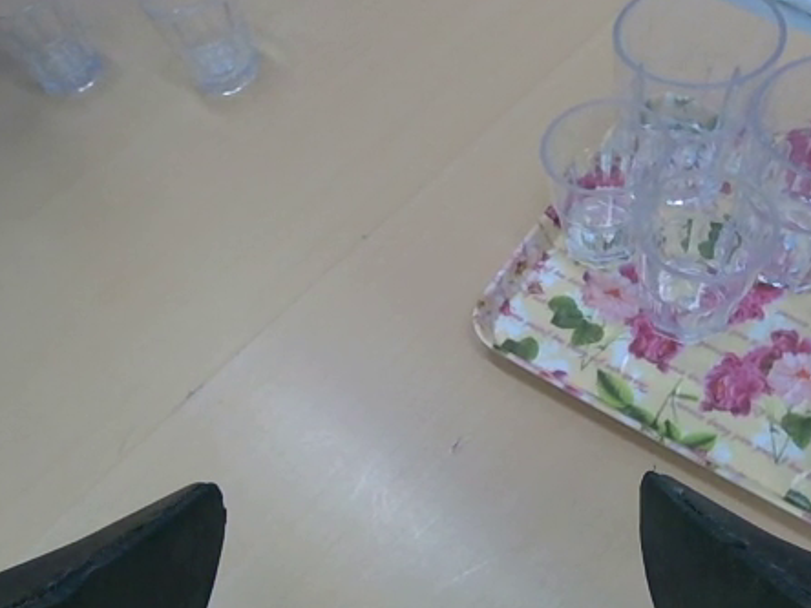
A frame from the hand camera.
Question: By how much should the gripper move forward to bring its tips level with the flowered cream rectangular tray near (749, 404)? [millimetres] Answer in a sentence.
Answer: Ignoring sideways offset, the flowered cream rectangular tray is ahead of the fingertips along the gripper's axis by 149 millimeters.

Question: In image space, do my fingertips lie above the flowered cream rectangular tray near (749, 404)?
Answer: No.

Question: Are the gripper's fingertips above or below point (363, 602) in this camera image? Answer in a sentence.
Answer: The gripper's fingertips appear above point (363, 602) in the camera image.

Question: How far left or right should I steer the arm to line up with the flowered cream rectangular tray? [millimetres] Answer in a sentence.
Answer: Seen from the wrist camera, the flowered cream rectangular tray is offset from the fingertips by 154 millimeters right.

